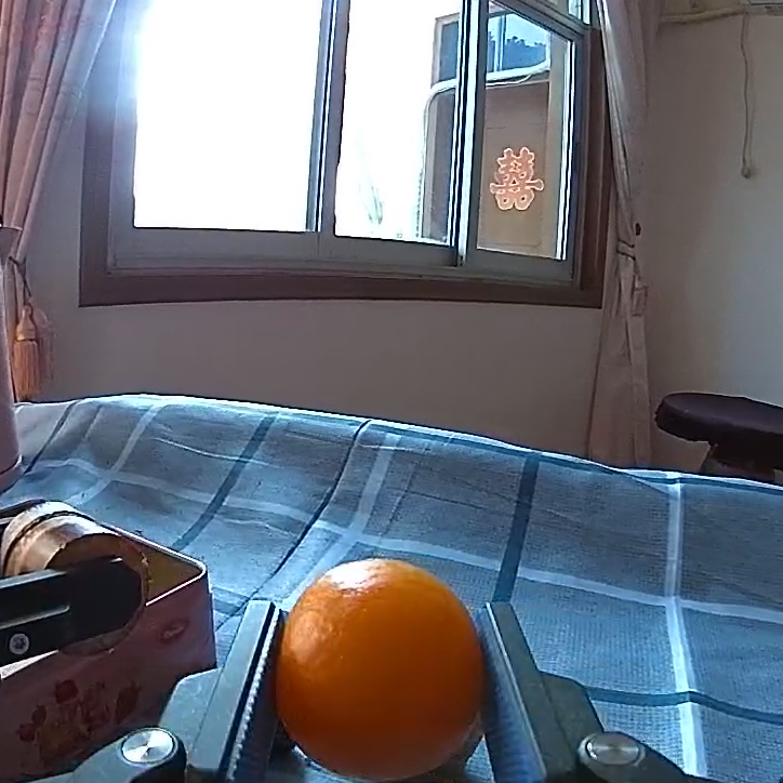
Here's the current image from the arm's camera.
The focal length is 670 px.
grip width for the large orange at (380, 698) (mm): 34
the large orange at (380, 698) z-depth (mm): 95
